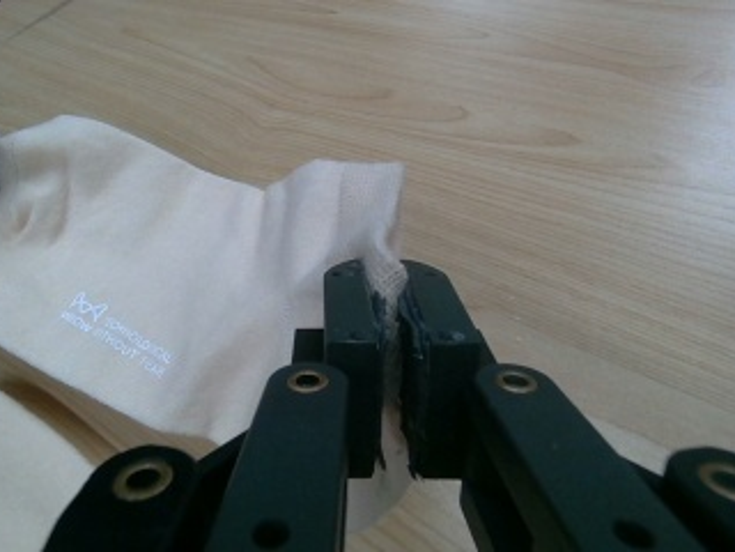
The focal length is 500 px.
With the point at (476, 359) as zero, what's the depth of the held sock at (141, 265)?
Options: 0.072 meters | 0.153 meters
0.072 meters
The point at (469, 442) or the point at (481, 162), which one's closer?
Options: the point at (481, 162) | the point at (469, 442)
the point at (469, 442)
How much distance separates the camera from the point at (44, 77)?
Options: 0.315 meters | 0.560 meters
0.315 meters
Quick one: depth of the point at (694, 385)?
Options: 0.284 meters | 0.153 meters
0.153 meters
